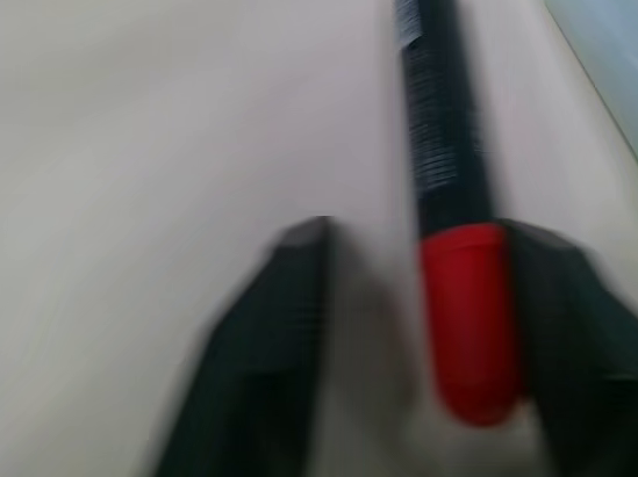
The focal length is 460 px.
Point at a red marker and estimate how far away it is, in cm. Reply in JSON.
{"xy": [463, 247], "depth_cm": 8.5}
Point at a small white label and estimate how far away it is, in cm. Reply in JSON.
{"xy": [407, 0], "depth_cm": 11.6}
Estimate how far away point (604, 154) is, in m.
0.115
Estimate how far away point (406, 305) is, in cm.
9.8
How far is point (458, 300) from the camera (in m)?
0.081
